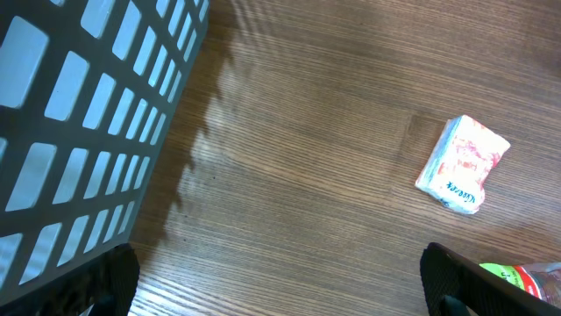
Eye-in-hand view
Q: In which lateral direction, left or right, does the green packet sit relative to the gripper? Return JSON.
A: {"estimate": "right"}
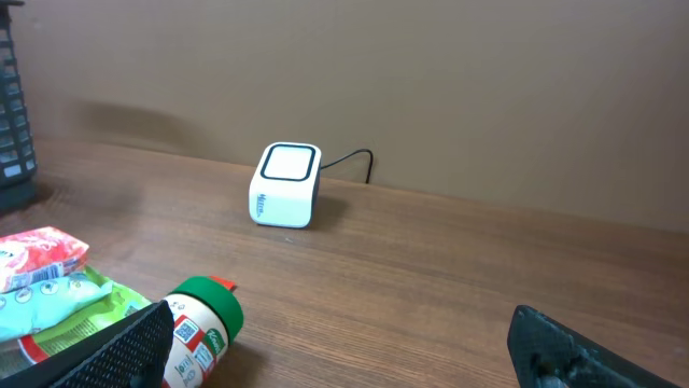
Q: In which lateral direction, left or right, does the green packet at [25, 350] sit relative to the gripper? Return JSON.
A: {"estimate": "left"}
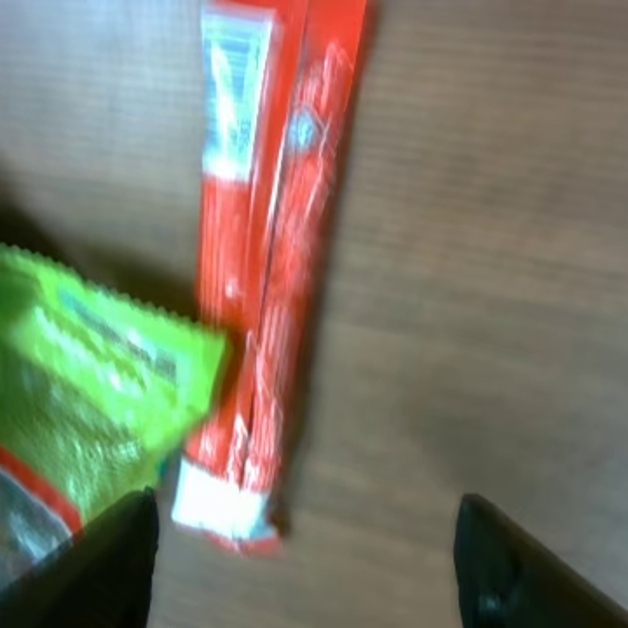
Q: In which lateral direction, left or right, does the green packet at [91, 368] sit relative to the gripper? Return JSON.
A: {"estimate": "left"}
